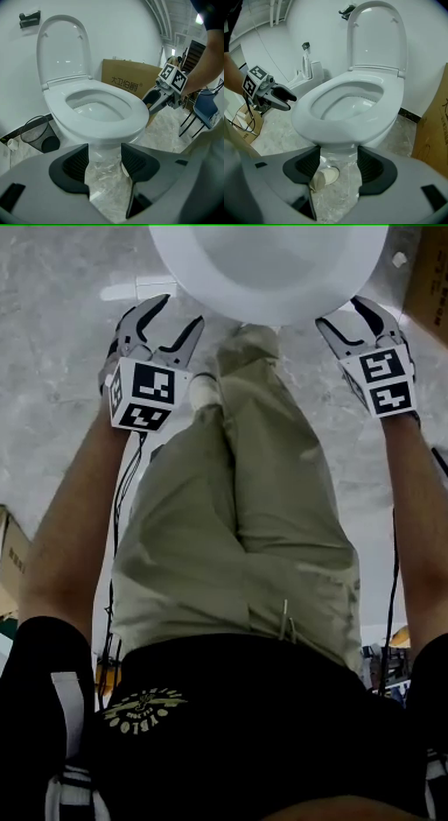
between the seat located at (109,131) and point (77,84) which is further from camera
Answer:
Point (77,84).
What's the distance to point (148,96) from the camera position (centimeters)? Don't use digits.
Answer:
Twenty-seven centimetres.
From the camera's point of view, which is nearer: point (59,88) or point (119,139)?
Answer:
Point (119,139).
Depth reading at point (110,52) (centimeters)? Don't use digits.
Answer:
Seventy-seven centimetres.
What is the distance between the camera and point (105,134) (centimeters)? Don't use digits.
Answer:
Twelve centimetres.
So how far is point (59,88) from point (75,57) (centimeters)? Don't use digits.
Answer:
Twenty-eight centimetres.
